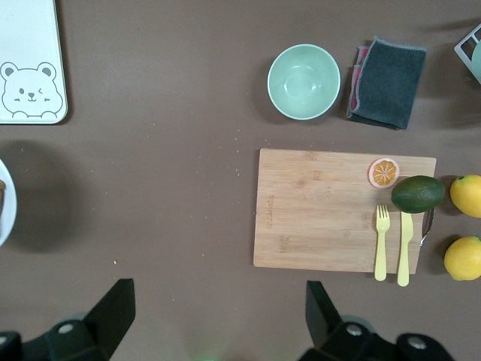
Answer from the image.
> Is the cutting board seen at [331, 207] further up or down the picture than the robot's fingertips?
up
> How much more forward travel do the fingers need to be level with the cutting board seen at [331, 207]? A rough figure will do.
approx. 15in
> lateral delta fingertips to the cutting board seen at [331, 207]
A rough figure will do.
7in to the right
